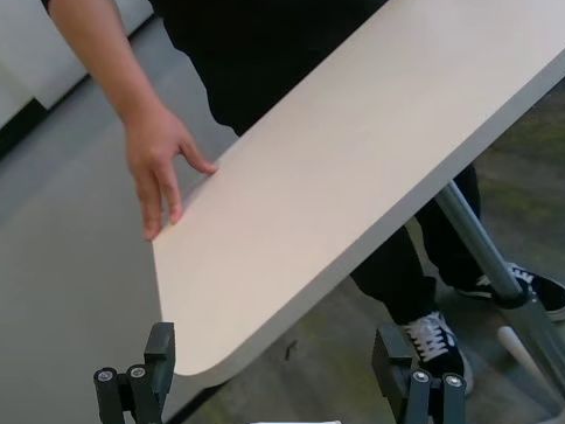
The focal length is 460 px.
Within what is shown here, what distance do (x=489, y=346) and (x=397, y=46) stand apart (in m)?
0.820

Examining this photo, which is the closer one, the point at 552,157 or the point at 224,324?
the point at 224,324

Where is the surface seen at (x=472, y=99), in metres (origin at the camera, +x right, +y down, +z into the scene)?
(0.130, -0.077, 0.326)

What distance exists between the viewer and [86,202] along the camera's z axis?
122.9 cm

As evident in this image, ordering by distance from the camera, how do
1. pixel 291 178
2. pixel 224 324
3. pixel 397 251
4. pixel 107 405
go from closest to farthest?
1. pixel 107 405
2. pixel 224 324
3. pixel 291 178
4. pixel 397 251

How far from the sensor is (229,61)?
0.736 metres

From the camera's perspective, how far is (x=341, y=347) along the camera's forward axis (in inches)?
52.69

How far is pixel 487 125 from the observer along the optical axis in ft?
0.980

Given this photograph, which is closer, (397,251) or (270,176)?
(270,176)

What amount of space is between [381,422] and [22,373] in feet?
3.377

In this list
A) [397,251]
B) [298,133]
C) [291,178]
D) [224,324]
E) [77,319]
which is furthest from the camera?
[77,319]

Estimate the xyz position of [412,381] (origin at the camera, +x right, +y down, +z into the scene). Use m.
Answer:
(0.041, 0.053, 0.145)

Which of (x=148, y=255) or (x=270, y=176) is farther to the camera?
(x=148, y=255)

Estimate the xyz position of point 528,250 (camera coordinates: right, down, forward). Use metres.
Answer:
(0.616, 0.098, 1.195)

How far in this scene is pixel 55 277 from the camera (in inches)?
49.36

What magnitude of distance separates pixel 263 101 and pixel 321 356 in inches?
34.14

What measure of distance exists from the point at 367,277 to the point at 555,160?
28.95 inches

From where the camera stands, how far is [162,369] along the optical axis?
151 millimetres

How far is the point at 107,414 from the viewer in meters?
0.129

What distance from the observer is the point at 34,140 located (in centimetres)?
114.0

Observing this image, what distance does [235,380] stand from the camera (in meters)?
1.518

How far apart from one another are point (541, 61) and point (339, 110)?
205 millimetres

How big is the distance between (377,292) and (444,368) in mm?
221
